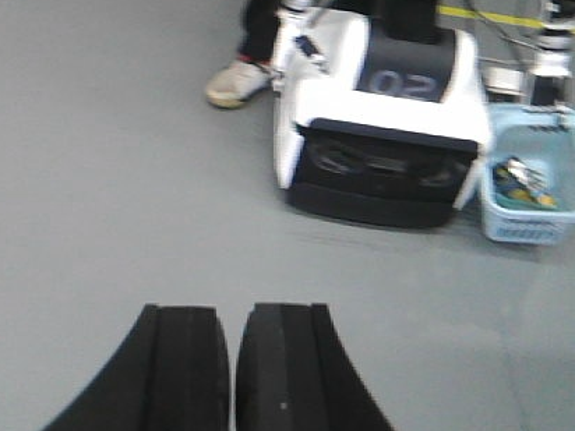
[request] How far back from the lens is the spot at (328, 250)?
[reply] The camera is 157 cm from the spot at (328, 250).
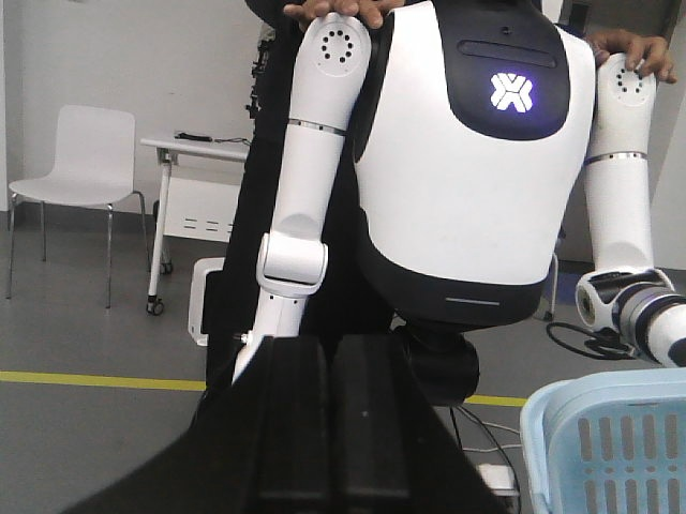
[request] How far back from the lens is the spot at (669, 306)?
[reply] The camera is 60 cm from the spot at (669, 306).
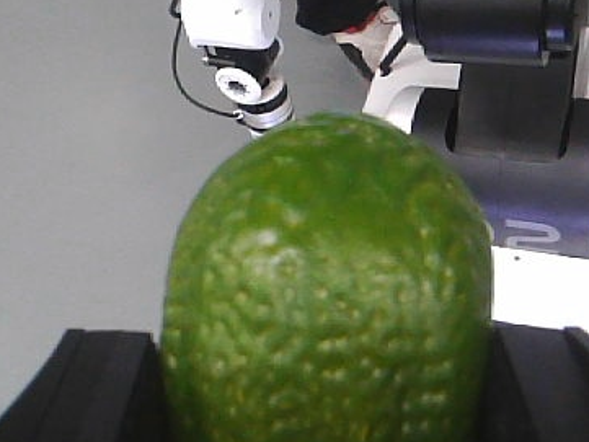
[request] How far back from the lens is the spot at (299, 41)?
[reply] The camera is 158 cm from the spot at (299, 41).
